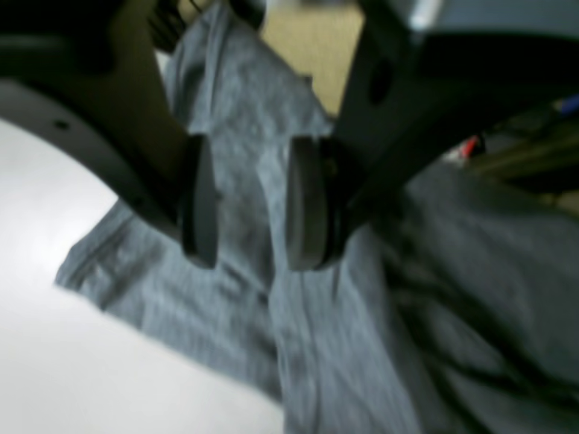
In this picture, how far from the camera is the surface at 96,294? Maybe 22.2 centimeters.
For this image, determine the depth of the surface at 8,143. Around 22.9 centimeters.
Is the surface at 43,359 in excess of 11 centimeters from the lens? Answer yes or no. yes
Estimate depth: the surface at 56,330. 22.5 centimeters.
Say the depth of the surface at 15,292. It's 22.6 centimeters away.
